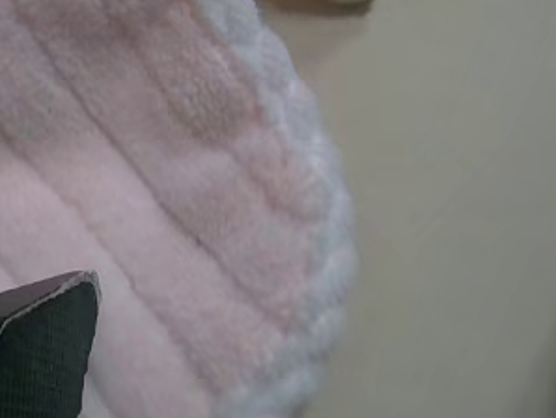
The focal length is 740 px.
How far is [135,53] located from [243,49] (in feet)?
0.054

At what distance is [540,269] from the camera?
0.107 meters

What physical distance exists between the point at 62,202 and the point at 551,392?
2.90 inches

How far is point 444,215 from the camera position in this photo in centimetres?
11.0

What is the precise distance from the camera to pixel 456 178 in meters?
0.114

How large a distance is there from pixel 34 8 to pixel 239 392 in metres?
0.060

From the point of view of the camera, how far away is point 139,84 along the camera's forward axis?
0.111m

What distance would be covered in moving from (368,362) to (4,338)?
1.89 inches

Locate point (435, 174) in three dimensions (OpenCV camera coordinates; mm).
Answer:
(25, -5, 114)

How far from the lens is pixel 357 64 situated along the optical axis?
0.128 metres

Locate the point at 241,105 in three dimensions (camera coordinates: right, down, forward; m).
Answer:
(-0.006, -0.016, 0.115)

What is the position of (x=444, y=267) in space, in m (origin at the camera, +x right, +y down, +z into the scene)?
(0.024, 0.009, 0.106)

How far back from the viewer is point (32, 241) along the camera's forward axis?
10.5 centimetres

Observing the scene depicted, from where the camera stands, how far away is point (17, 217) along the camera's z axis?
105 millimetres

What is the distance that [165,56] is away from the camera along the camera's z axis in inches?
4.38

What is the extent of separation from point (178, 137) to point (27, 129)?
2.2 centimetres

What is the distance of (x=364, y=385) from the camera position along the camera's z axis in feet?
0.318
